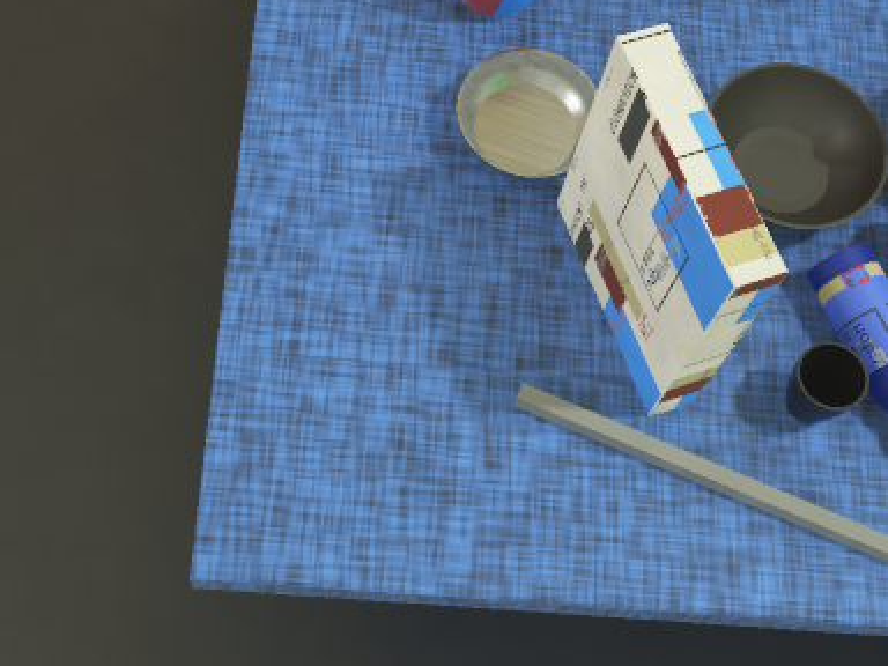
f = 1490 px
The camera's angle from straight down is 23 degrees.
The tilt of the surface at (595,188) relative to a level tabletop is 90 degrees.
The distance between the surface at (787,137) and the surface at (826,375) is 18.9 cm.
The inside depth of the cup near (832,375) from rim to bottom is 4.8 cm.
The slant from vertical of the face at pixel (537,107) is 90 degrees.
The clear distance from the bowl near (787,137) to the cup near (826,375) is 8.6 cm.
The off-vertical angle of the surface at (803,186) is 89 degrees.
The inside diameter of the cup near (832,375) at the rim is 4.3 cm.
